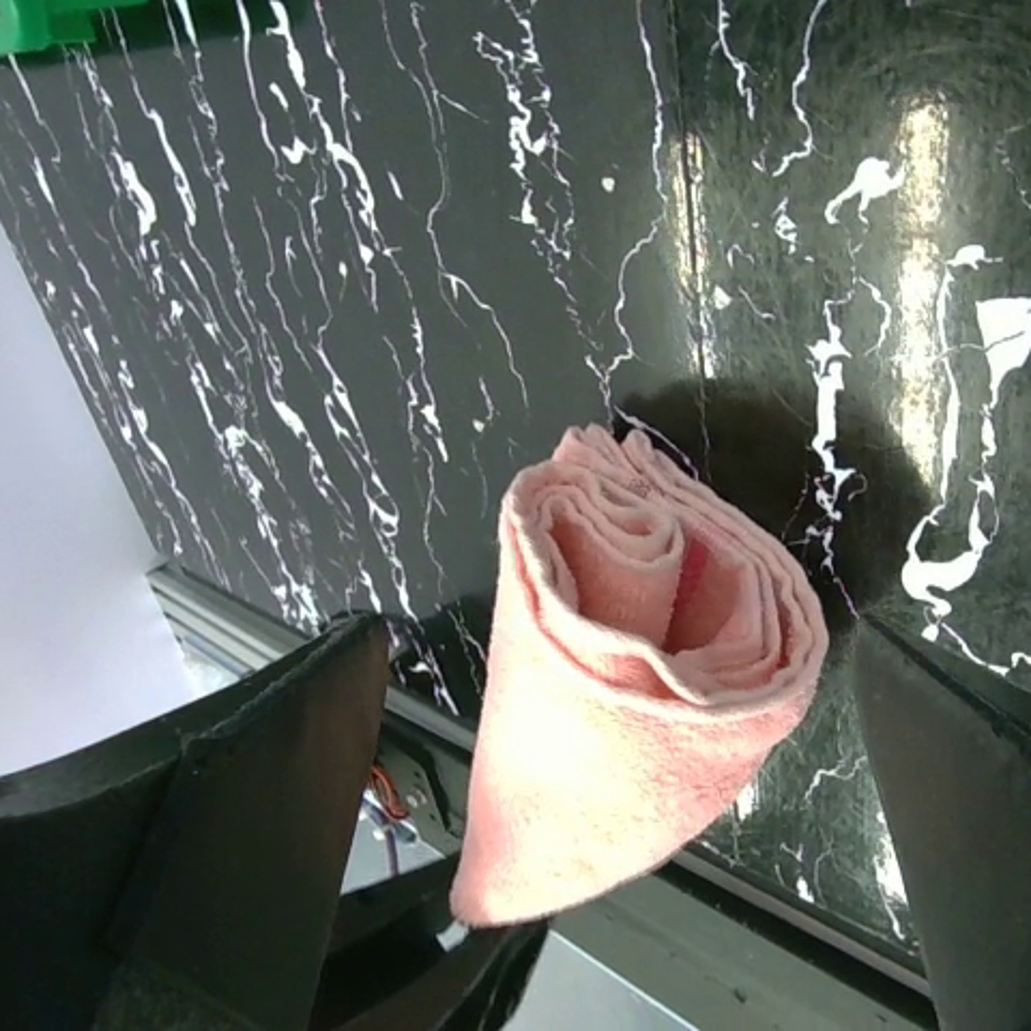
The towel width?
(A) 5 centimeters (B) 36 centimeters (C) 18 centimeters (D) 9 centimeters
D
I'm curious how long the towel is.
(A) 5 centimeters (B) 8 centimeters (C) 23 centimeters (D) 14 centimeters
D
